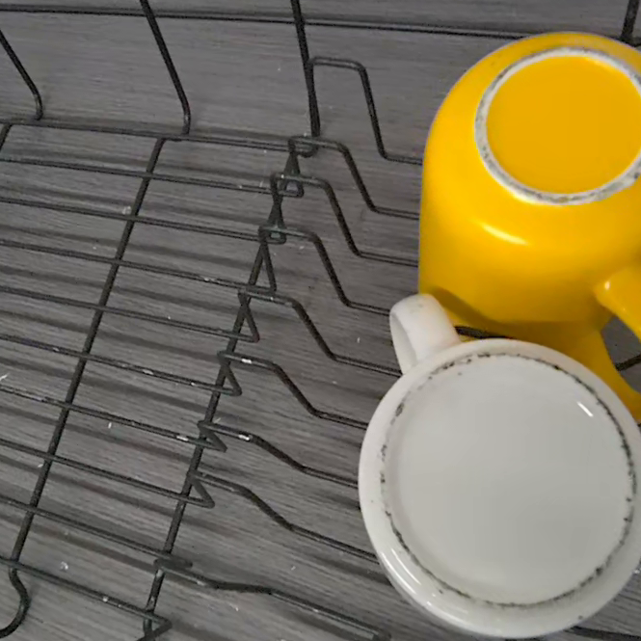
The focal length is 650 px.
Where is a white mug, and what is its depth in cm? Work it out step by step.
Position in the image: (506, 484)
Edge pixels: (472, 635), (539, 346)
Span in pixels = sqrt((539 - 472)^2 + (635 - 346)^2) = 297 px
True span ≈ 8.1 cm
Depth = focal length * true span / span in pixels = 650 * 8.1 / 297 = 17.7 cm
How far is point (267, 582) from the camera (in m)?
0.300
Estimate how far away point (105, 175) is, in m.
0.391
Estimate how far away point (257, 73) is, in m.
0.386
